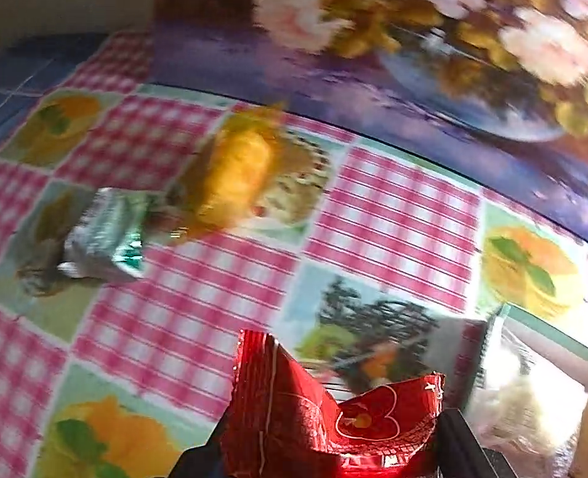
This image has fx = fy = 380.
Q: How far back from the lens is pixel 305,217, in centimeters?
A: 27.9
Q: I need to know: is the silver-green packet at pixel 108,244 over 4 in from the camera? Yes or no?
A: yes
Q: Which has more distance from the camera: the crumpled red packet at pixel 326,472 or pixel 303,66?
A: pixel 303,66
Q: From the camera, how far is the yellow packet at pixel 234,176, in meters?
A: 0.243
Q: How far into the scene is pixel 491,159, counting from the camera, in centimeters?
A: 29.7
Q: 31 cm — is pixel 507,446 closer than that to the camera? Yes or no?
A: yes
